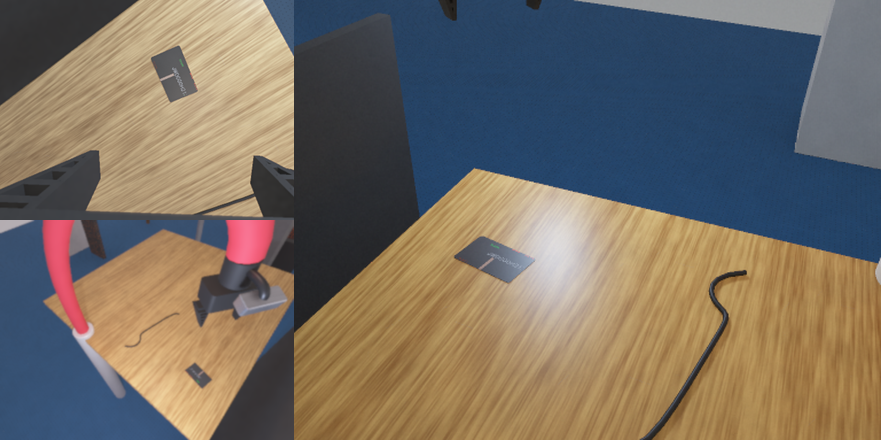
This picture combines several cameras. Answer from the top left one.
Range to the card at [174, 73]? Approximately 399 millimeters.
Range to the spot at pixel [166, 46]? Approximately 390 millimeters.
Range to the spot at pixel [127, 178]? Approximately 468 millimeters.
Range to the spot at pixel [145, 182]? Approximately 465 millimeters.
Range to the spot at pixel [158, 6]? Approximately 375 millimeters.
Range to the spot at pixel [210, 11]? Approximately 365 millimeters.
